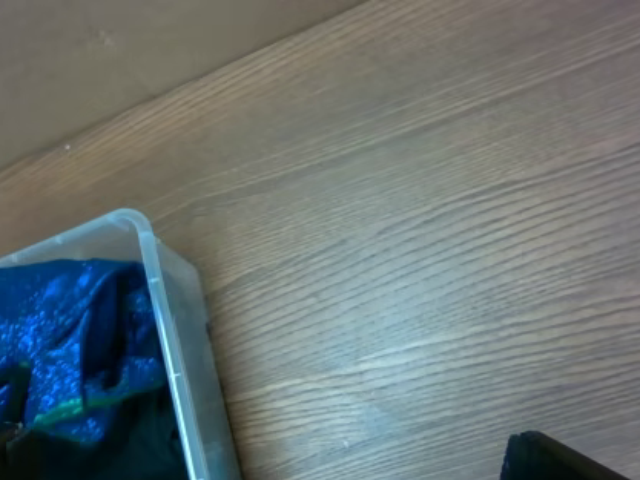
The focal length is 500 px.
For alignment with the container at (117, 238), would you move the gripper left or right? left
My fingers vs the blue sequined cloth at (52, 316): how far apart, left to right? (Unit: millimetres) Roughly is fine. left: 186 mm
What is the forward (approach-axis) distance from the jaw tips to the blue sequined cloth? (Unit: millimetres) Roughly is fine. 291 mm
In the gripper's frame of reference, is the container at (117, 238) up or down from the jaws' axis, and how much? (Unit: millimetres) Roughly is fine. down: 87 mm
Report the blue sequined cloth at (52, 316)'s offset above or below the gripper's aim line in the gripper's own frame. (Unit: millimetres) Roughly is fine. down: 134 mm
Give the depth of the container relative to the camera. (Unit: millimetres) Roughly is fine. 453 mm
